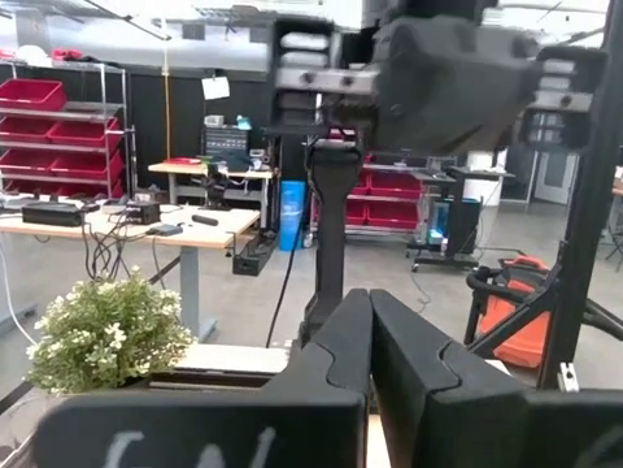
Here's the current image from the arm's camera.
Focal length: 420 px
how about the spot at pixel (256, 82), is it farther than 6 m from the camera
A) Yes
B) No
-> B) No
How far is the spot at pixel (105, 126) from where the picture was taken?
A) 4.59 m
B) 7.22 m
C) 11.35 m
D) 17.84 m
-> A) 4.59 m
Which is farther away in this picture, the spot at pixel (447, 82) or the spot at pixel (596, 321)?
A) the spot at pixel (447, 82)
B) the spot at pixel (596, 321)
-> B) the spot at pixel (596, 321)
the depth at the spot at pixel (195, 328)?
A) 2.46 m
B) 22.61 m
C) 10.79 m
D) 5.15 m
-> A) 2.46 m
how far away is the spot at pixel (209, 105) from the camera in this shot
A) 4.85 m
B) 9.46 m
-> A) 4.85 m
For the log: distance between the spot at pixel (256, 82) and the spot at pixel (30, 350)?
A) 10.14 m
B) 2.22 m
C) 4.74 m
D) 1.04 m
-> C) 4.74 m
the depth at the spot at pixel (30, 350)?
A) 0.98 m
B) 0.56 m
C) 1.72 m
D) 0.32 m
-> B) 0.56 m
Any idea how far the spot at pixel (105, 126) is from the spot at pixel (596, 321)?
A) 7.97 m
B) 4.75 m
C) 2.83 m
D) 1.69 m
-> B) 4.75 m
